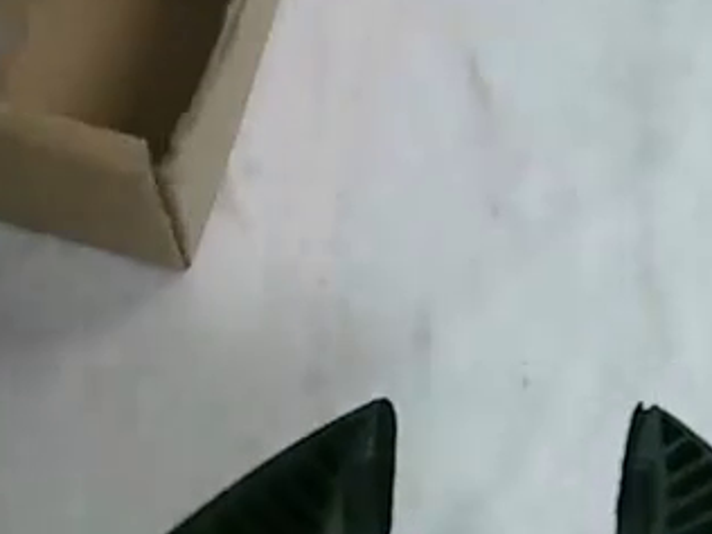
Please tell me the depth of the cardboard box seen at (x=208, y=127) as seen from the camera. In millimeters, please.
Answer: 167
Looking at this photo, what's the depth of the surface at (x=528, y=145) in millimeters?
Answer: 208
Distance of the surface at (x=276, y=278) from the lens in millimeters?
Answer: 196
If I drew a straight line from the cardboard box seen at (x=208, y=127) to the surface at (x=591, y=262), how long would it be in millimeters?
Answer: 81
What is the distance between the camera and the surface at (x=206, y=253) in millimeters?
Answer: 196
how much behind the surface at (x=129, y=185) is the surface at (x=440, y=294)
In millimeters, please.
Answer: 47
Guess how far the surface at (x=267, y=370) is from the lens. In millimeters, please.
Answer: 190
